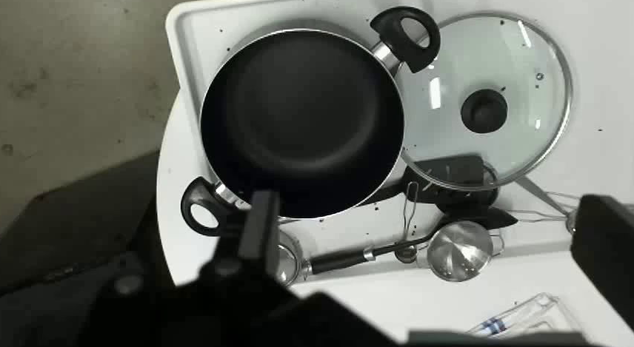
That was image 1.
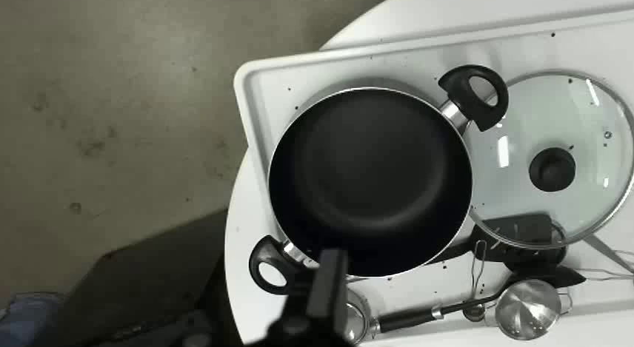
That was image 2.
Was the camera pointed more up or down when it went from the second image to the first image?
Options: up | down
down
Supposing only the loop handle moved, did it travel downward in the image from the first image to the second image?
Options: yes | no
yes
